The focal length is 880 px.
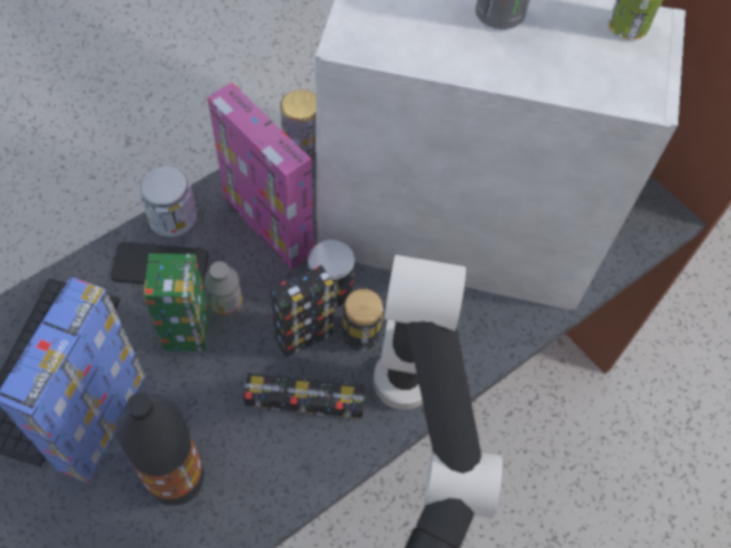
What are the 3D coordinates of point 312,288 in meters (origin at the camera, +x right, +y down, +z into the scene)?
(-0.078, 0.021, 1.296)

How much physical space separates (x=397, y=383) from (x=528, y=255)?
11.29 inches

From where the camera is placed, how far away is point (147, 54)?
2.634 meters

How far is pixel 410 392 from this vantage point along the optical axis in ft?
4.523

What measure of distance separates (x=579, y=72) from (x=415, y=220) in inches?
14.42

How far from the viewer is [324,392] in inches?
53.87

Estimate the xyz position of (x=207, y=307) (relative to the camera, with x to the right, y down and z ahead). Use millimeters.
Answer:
(-262, 56, 1443)

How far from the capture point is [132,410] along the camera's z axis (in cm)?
105.5

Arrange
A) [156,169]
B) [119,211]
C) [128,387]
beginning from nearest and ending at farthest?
[128,387] → [156,169] → [119,211]

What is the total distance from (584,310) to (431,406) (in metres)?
0.605

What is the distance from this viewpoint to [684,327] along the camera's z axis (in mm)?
2258

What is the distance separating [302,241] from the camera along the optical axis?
1.464 m

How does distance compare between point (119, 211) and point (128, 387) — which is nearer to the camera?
point (128, 387)

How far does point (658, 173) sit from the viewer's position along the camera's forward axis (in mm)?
1626

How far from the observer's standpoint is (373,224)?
1.410 metres

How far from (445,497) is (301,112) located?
0.796 metres

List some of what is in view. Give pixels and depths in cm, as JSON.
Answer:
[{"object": "box", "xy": [263, 175], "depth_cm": 134.4}, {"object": "can", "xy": [336, 267], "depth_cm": 139.6}, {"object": "jar", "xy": [168, 201], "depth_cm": 145.0}]
